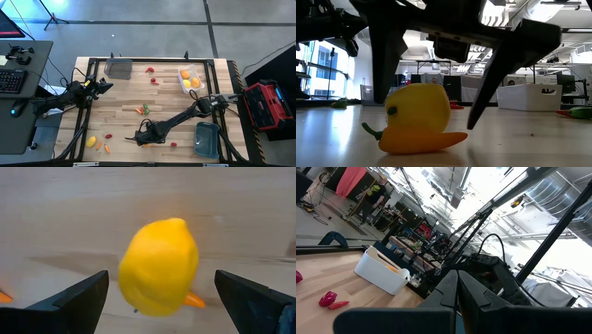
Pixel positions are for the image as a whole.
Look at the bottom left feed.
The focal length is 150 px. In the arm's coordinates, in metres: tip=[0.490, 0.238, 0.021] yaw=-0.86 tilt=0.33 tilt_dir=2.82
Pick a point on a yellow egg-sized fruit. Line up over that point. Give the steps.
Yellow egg-sized fruit: at (159, 267)
Going straight down, the gripper lands at: (165, 276)
Gap right in the image ≈ 0.000 m
Gap up in the image ≈ 0.023 m
Image right, in the arm's axes = (cos(yaw), sin(yaw)) = (cos(-0.86), sin(-0.86)) = (0.652, -0.758)
Image up, in the arm's axes = (-sin(yaw), cos(yaw)) = (0.758, 0.652)
Move = gap right · image right + gap up · image up = 0.000 · (0.652, -0.758) + 0.023 · (0.758, 0.652) = (0.017, 0.015) m
New position = tip + move = (0.490, 0.238) + (0.017, 0.015) = (0.507, 0.253) m
Length of the move = √(0.017² + 0.015²) = 0.023 m
Lined up before moving (within 0.02 m)? 0.023 ≥ 0.02, so no
